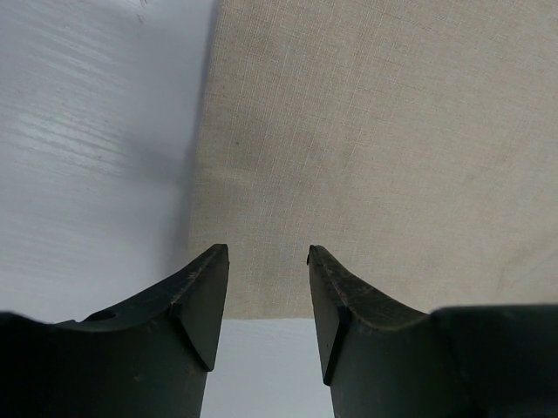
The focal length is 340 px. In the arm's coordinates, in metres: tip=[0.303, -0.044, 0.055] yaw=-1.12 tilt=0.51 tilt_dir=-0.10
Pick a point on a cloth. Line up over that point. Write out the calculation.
Cloth: at (382, 132)
Going straight down, the gripper lands at: (248, 208)
Gap right in the image ≈ 0.078 m
Gap up in the image ≈ 0.037 m
Image right, in the arm's axes = (cos(yaw), sin(yaw)) = (cos(-1.12), sin(-1.12)) = (0.436, -0.900)
Image up, in the arm's axes = (-sin(yaw), cos(yaw)) = (0.900, 0.436)
Move = gap right × image right + gap up × image up = 0.078 × (0.436, -0.900) + 0.037 × (0.900, 0.436) = (0.067, -0.054) m
New position = tip + move = (0.303, -0.044) + (0.067, -0.054) = (0.370, -0.098) m
Distance to move = √(0.067² + (-0.054)²) = 0.086 m
Lined up before moving (within 0.02 m)? 0.086 ≥ 0.02, so no
